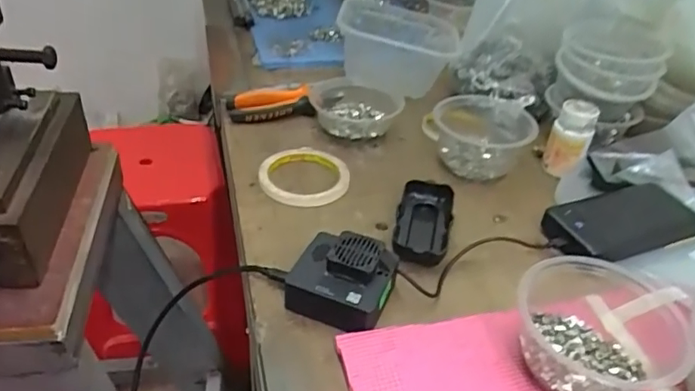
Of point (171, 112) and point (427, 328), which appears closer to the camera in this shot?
point (427, 328)

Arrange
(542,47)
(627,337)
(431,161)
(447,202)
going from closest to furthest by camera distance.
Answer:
(627,337) → (447,202) → (431,161) → (542,47)

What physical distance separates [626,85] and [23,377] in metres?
0.691

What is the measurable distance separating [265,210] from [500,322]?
0.246 m

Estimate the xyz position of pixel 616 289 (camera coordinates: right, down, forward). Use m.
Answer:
(0.236, 0.082, 0.483)

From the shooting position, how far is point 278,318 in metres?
0.448

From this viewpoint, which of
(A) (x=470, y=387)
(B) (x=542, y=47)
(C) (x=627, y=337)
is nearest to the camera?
(A) (x=470, y=387)

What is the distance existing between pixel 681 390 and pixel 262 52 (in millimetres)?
646

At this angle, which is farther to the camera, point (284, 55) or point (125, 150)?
point (125, 150)

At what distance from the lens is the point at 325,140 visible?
66.4 cm

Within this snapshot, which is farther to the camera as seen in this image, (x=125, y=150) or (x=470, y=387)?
(x=125, y=150)

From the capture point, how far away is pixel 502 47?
754mm

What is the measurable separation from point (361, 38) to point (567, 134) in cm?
27.2

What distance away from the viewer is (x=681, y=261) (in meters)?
0.538

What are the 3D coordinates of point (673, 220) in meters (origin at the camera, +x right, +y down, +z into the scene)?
(0.322, 0.025, 0.545)

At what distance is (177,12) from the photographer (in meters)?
0.567

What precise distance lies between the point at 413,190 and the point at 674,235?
0.858ft

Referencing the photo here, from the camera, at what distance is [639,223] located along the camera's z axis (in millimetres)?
530

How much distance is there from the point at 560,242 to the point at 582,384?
170 millimetres

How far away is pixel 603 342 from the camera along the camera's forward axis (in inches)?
16.92

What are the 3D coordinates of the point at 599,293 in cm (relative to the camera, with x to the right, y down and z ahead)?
(21.8, 8.5, 47.7)

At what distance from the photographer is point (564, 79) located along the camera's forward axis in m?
0.666

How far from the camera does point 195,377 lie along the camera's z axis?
1007 mm
